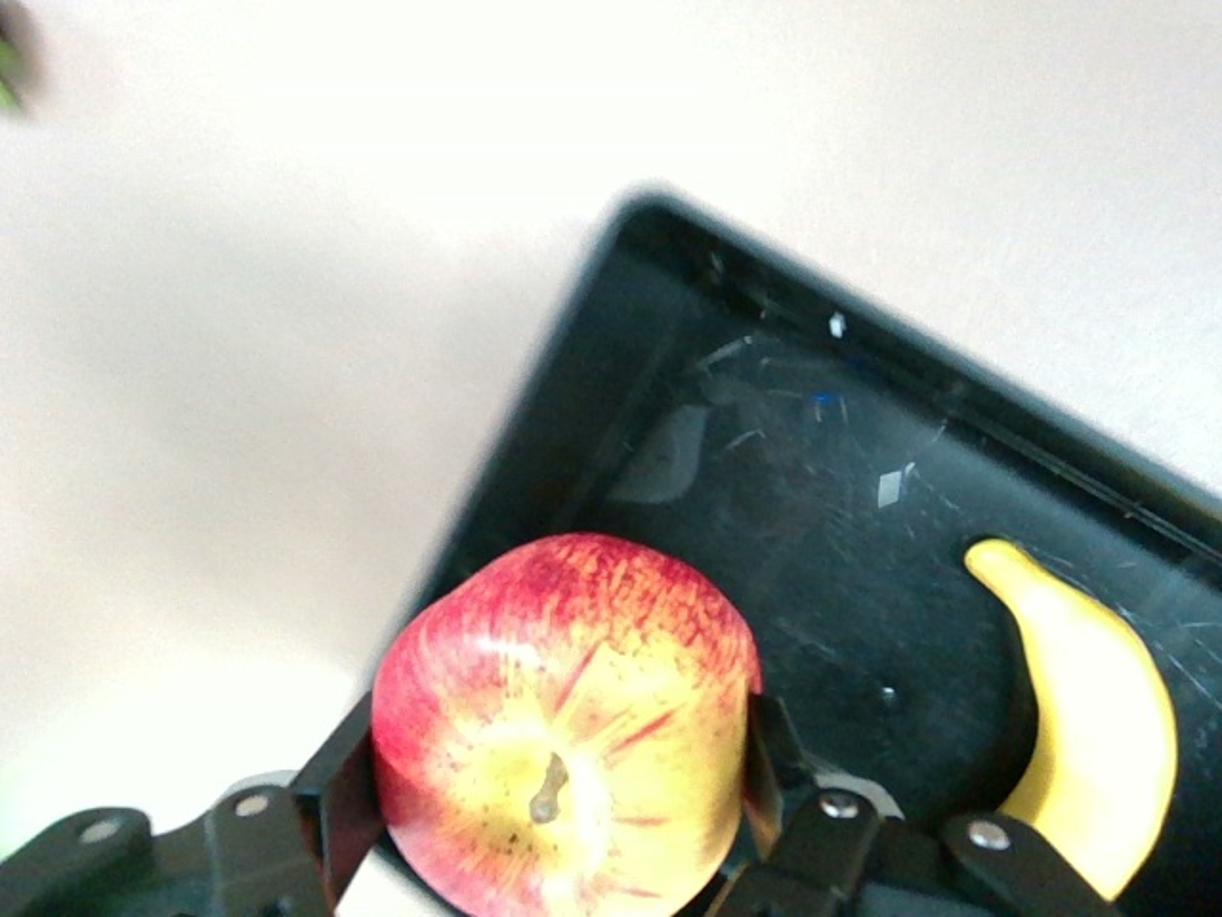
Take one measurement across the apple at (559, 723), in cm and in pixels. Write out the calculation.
Physical size ≈ 6.5 cm
Endpoints: (373, 726), (745, 722)
Size in pixels = √((745 - 373)² + (726 - 722)²) = 372 px
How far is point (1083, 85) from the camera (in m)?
0.247
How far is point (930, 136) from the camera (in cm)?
26.2
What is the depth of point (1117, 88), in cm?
24.4
